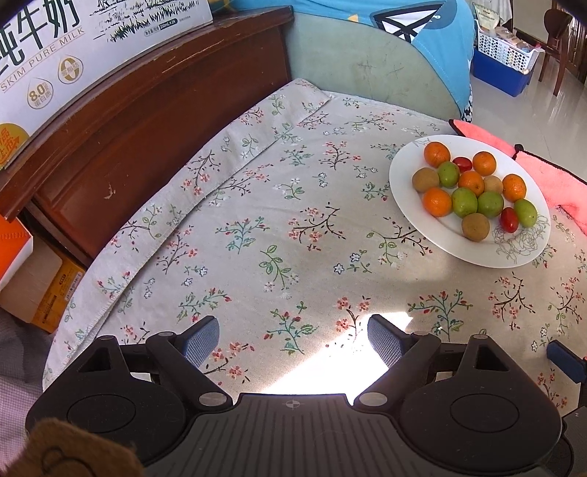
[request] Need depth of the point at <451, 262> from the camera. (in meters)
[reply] About 0.225 m from the camera.
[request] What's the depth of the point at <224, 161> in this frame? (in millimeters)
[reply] The camera is 321 mm from the point at <224, 161>.
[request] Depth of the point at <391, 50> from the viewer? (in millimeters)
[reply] About 321 mm from the camera.
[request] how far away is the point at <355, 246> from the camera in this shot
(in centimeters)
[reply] I'd estimate 25.0 cm.
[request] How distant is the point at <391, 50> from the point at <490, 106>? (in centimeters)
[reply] About 119.3 cm.
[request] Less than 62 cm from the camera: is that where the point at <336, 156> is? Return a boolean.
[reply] True
